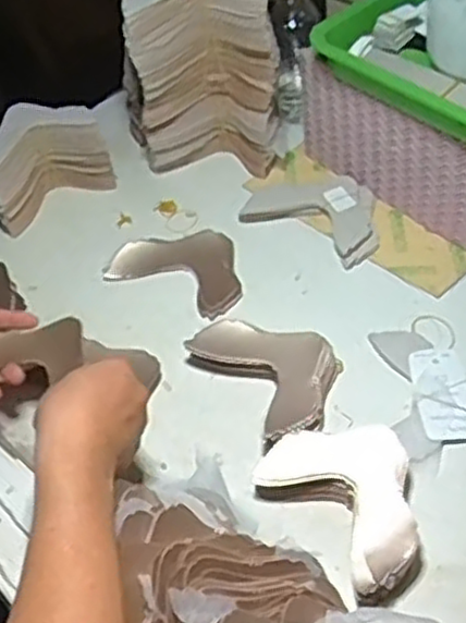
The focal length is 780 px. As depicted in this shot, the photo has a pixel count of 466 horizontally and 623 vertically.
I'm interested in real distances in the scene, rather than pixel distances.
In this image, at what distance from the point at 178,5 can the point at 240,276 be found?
1.005 feet

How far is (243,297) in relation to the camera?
0.894 meters

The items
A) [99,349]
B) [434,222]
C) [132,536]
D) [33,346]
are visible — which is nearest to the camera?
[132,536]

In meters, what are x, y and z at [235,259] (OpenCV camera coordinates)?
(0.003, -0.059, 0.912)

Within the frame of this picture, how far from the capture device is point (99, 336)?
85.1 cm

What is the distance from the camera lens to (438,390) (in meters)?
0.752

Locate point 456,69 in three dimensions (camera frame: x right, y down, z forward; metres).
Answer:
(0.234, -0.253, 0.837)

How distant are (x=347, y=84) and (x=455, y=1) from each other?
15.0 cm

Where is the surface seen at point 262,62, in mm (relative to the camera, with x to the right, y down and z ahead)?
(34, -279, 905)

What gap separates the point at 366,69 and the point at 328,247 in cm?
20.2

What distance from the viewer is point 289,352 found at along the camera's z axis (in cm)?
77.2

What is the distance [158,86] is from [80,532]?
22.88 inches

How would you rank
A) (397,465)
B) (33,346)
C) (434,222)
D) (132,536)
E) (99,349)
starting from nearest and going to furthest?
(132,536) < (397,465) < (33,346) < (99,349) < (434,222)

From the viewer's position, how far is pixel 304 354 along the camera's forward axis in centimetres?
76.8

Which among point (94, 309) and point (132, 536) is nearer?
point (132, 536)

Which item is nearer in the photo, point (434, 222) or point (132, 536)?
point (132, 536)

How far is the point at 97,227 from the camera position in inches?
38.66

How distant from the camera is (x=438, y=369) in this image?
0.767m

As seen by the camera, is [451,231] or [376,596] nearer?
[376,596]

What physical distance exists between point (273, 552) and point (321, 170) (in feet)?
1.776

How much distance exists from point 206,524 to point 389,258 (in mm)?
409

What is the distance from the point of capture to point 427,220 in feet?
3.000

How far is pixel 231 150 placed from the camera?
3.393 feet
